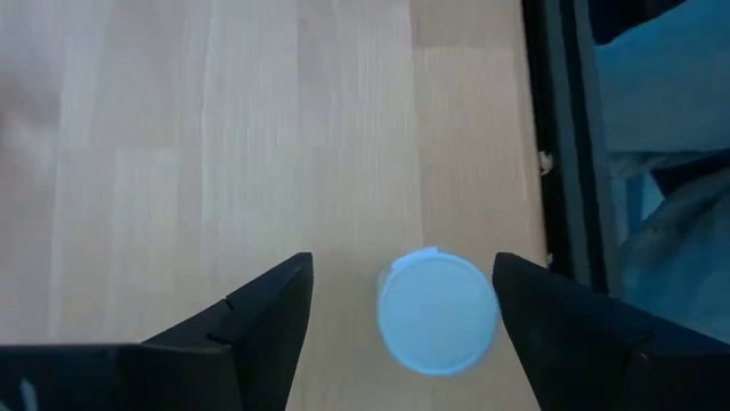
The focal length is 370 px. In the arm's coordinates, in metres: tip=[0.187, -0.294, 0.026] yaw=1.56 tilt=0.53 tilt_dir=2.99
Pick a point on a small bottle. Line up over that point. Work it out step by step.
Small bottle: pixel (439, 313)
Where the gripper would land: (402, 273)
Error right in the image ≈ 0.003 m
Error up in the image ≈ -0.009 m
Image right, in the arm's axes = (cos(yaw), sin(yaw)) = (cos(1.56), sin(1.56)) = (0.011, 1.000)
Image up, in the arm's axes = (-sin(yaw), cos(yaw)) = (-1.000, 0.011)
Move = error right * image right + error up * image up = 0.003 * (0.011, 1.000) + (-0.009) * (-1.000, 0.011) = (0.009, 0.003) m
Goal = tip + move = (0.187, -0.294) + (0.009, 0.003) = (0.196, -0.291) m
Distance to move = sqrt(0.009^2 + 0.003^2) = 0.009 m
Lined up before the move (within 0.02 m)? 0.009 < 0.02, so yes
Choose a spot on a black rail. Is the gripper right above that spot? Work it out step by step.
Black rail: pixel (567, 136)
Where the gripper would land: (402, 273)
Error right in the image ≈ 0.072 m
Error up in the image ≈ 0.054 m
Image right, in the arm's axes = (cos(yaw), sin(yaw)) = (cos(1.56), sin(1.56)) = (0.011, 1.000)
Image up, in the arm's axes = (-sin(yaw), cos(yaw)) = (-1.000, 0.011)
Move = error right * image right + error up * image up = 0.072 * (0.011, 1.000) + 0.054 * (-1.000, 0.011) = (-0.053, 0.073) m
Goal = tip + move = (0.187, -0.294) + (-0.053, 0.073) = (0.134, -0.221) m
Distance to move = sqrt((-0.053)^2 + 0.073^2) = 0.090 m
Lined up (within 0.02 m)? 0.090 >= 0.02, so no
